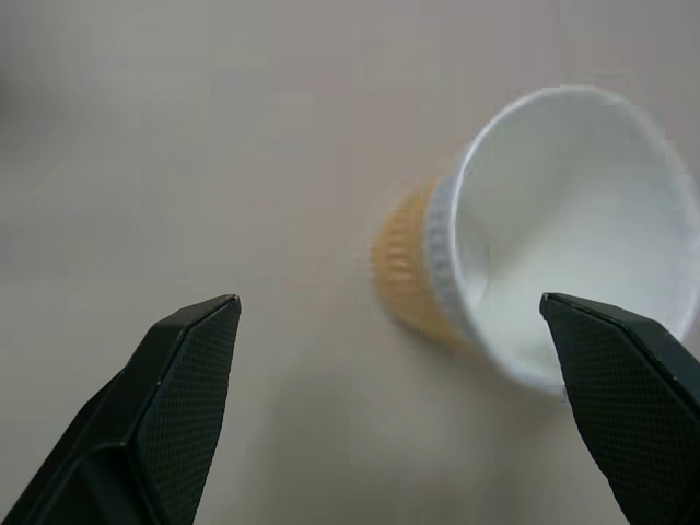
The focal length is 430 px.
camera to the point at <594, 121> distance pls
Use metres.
0.124 m.
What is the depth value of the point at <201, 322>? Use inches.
About 3.1 in from the camera.
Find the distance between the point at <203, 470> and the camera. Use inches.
Estimated at 3.1 in.
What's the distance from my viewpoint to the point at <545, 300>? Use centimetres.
I'd say 10.0 cm.
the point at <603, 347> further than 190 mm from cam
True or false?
False
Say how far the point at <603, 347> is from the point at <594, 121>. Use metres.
0.077 m
